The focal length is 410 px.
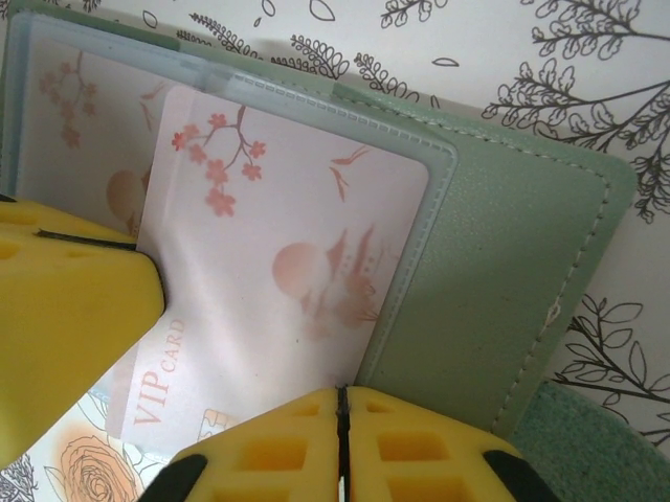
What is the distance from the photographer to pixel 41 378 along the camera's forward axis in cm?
6.7

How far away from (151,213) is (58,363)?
3.9cm

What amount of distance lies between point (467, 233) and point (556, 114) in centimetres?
2.7

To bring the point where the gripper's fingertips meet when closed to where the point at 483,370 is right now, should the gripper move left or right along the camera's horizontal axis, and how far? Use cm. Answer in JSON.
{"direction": "right", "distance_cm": 2.8}

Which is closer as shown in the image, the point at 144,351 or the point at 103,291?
the point at 103,291

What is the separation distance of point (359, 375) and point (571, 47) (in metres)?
0.08

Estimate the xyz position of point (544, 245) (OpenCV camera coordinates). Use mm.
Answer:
(38, -1, 75)

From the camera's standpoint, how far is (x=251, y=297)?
9.4cm

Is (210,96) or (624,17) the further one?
(210,96)

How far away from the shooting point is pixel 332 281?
88 millimetres

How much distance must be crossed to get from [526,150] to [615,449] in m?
0.06

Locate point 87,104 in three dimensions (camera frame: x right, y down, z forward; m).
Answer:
(-0.066, -0.039, 0.106)

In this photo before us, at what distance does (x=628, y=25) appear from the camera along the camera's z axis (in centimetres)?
6.8

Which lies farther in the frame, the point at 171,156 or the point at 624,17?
the point at 171,156

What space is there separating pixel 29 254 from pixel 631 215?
10.6cm

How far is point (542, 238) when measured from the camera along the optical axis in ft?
0.25

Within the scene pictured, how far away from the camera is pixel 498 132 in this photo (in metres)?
0.07

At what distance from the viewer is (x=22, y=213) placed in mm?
89

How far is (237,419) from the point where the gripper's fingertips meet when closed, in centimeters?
2.8

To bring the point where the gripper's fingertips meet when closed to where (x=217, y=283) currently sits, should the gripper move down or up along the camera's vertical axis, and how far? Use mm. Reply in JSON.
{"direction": "up", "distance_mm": 28}

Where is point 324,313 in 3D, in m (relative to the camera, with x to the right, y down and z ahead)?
(-0.003, 0.014, 0.090)

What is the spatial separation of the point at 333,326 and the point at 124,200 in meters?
0.07

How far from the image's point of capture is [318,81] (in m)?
0.09

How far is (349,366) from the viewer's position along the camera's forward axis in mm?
91

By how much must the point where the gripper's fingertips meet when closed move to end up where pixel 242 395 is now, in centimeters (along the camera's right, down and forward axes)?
(-2.5, 0.0, 0.6)
